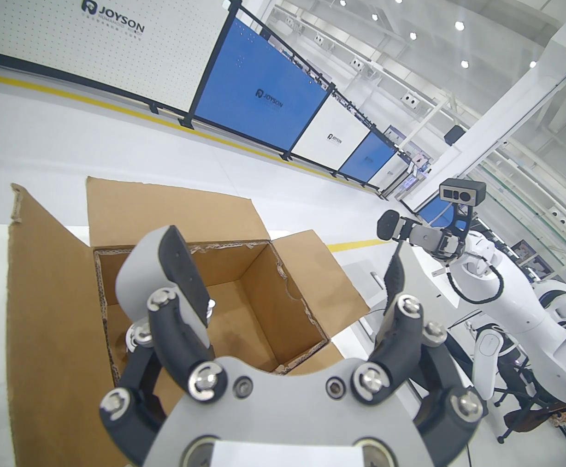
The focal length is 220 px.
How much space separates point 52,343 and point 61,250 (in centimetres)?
9.1

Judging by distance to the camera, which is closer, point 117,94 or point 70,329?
point 70,329

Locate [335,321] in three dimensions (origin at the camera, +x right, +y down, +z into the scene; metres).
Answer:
(0.100, 0.169, 0.417)

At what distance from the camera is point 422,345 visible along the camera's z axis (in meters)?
0.077

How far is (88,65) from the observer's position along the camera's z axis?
1.525 meters

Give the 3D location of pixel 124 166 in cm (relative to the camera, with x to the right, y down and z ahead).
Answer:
(-103.5, -43.5, 141.3)

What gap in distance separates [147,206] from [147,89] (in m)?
2.142

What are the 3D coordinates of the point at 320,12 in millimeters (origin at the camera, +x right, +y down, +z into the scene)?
(967, -5846, 5409)

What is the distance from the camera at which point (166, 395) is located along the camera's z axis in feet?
1.102

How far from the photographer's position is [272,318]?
18.89 inches

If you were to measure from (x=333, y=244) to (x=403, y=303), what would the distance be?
2335 millimetres

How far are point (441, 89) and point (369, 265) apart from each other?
19.255ft

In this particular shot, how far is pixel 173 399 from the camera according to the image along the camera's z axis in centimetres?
33.6

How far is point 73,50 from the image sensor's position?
1.412 metres

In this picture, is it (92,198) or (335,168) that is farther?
(335,168)

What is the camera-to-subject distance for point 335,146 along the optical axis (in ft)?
11.688

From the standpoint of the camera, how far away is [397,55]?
18.280ft

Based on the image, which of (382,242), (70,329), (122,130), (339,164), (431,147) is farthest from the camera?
(431,147)

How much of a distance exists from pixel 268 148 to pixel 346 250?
5.682 ft

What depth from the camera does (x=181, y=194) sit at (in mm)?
400

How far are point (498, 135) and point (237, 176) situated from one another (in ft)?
19.344

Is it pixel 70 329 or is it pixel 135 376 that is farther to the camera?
pixel 70 329

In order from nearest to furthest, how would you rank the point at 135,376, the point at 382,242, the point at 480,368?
the point at 135,376, the point at 480,368, the point at 382,242
